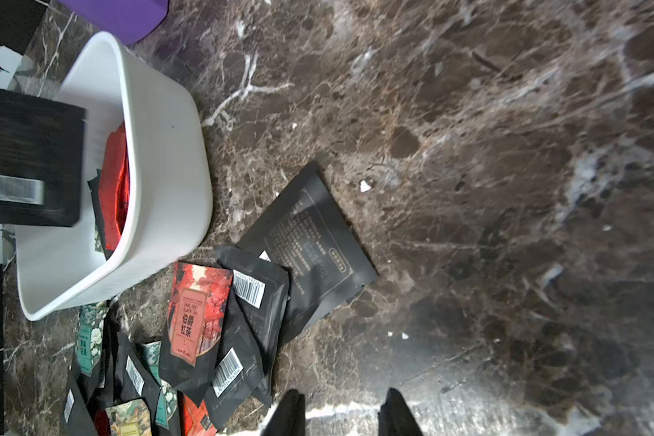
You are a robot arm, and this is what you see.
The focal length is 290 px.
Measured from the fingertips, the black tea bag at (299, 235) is 105 millimetres away.
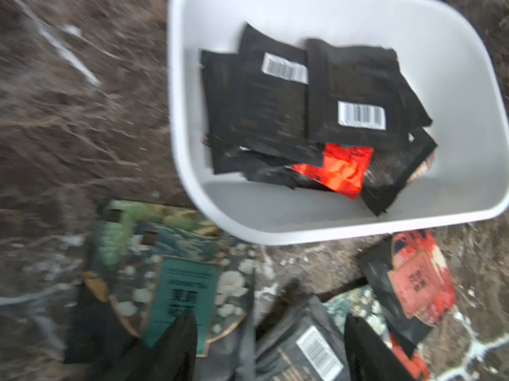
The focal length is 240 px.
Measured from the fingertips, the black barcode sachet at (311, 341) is 91 millimetres away.
